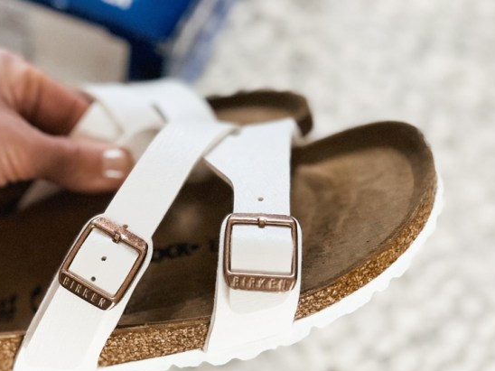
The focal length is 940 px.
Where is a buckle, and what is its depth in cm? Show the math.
Pixel: (120, 257)
Endpoints: (80, 297), (126, 226)
Span in the image = √((126 - 80)² + (297 - 226)²) = 85 px
Physical span ≈ 3.1 cm
Distance from the camera = focal length × physical span / span in the image = 940 × 3.1 / 85 = 34.3 cm
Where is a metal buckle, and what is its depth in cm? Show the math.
Pixel: (89, 287)
Endpoints: (80, 297), (126, 226)
Span in the image = √((126 - 80)² + (297 - 226)²) = 85 px
Physical span ≈ 3.1 cm
Distance from the camera = focal length × physical span / span in the image = 940 × 3.1 / 85 = 34.3 cm
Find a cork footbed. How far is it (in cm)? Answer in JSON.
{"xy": [170, 299], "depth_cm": 36.8}
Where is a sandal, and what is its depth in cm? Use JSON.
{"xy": [160, 278], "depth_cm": 37.8}
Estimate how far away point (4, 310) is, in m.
0.398
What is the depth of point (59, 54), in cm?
51.8
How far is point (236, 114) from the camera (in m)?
0.444
